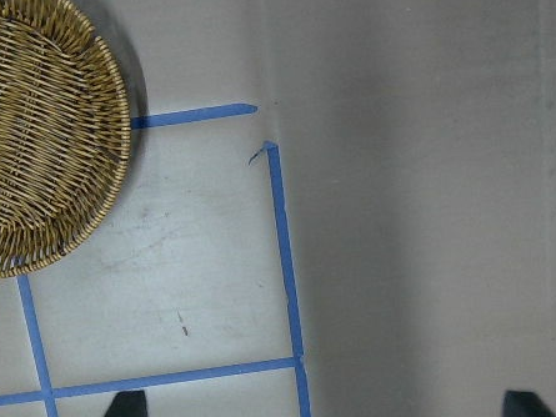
What's the straight distance from the point at (135,74) over to the point at (104,406)?
a) 0.12 m
b) 0.07 m
c) 0.31 m
d) 0.19 m
Answer: c
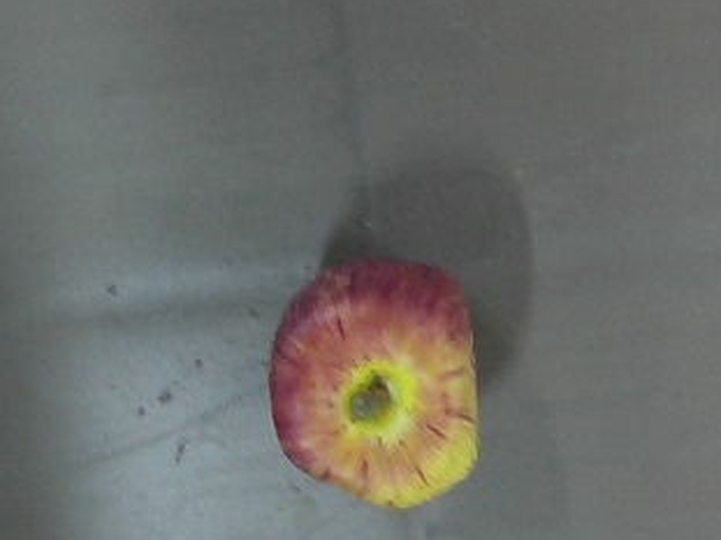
What's the straight distance from the point at (416,515) over to the point at (668,274)?
a) 0.12 m
b) 0.24 m
c) 0.06 m
Answer: a
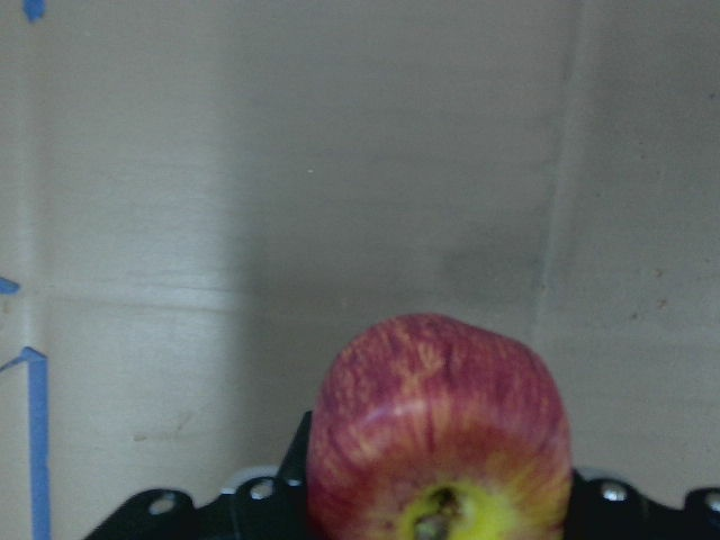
What's the straight distance from the point at (579,276) over to the point at (386,251)?
a) 0.09 m
b) 0.06 m
c) 0.14 m
d) 0.21 m
Answer: a
